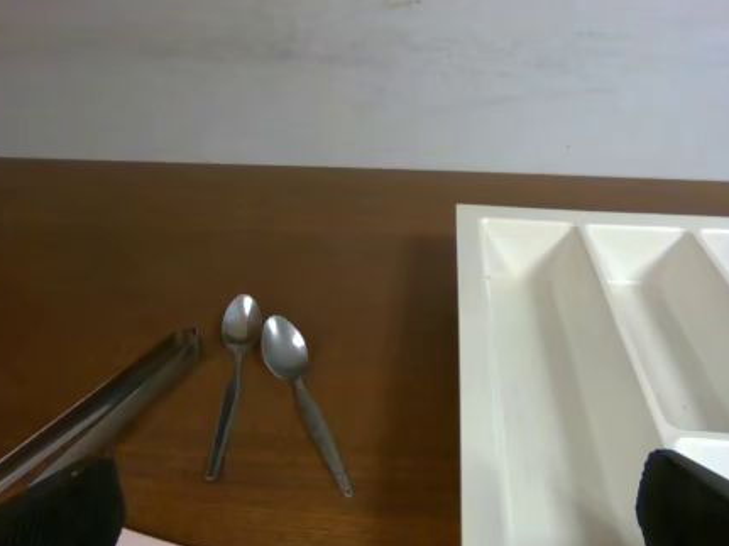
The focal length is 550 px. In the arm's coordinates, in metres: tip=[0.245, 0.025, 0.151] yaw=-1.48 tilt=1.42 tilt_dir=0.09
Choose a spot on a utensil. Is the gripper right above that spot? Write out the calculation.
Utensil: at (283, 338)
Going straight down, the gripper lands: below the image
Offset right in the image ≈ -0.063 m
Offset up in the image ≈ 0.209 m
Image right, in the arm's axes = (cos(yaw), sin(yaw)) = (cos(-1.48), sin(-1.48)) = (0.091, -0.996)
Image up, in the arm's axes = (-sin(yaw), cos(yaw)) = (0.996, 0.091)
Move = offset right × image right + offset up × image up = -0.063 × (0.091, -0.996) + 0.209 × (0.996, 0.091) = (0.202, 0.082) m
Goal = tip + move = (0.245, 0.025) + (0.202, 0.082) = (0.447, 0.107) m
Distance to move = √(0.202² + 0.082²) = 0.218 m
Lined up (within 0.02 m)? 0.218 ≥ 0.02, so no
